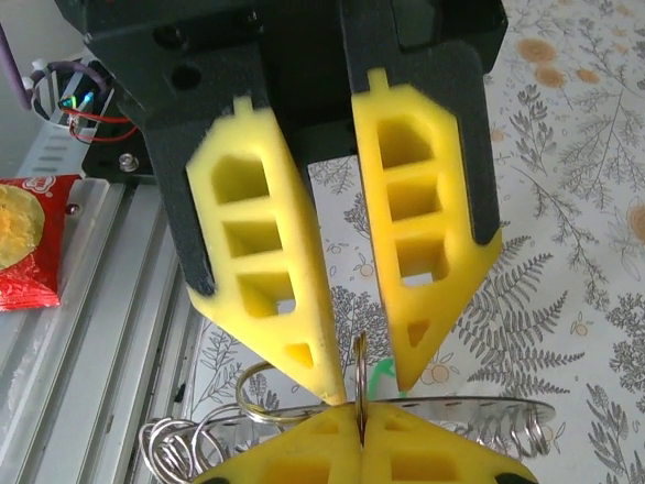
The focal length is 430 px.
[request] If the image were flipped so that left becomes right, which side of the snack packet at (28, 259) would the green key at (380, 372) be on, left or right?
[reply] left
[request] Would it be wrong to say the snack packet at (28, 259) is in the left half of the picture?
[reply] no
